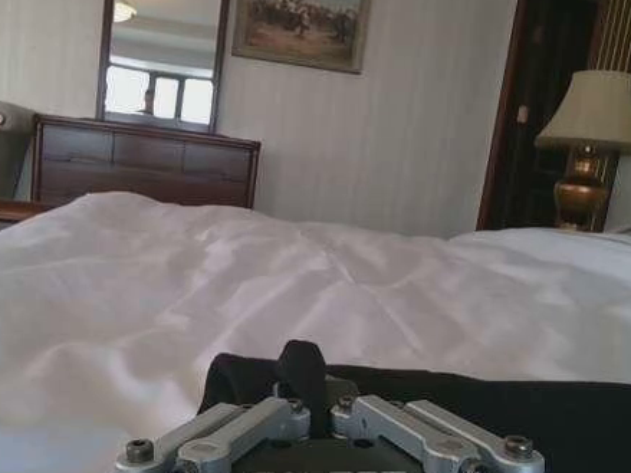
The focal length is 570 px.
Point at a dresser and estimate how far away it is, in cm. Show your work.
Position in the image: (84, 155)
Edges: (35, 158), (254, 180)
Size in pixels = √((254 − 35)² + (180 − 158)²) = 220 px
Actual size ≈ 113.2 cm
Distance from the camera = focal length × actual size / size in pixels = 570 × 113.2 / 220 = 293.3 cm
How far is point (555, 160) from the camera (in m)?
3.525
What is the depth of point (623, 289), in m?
0.943
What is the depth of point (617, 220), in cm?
257.6
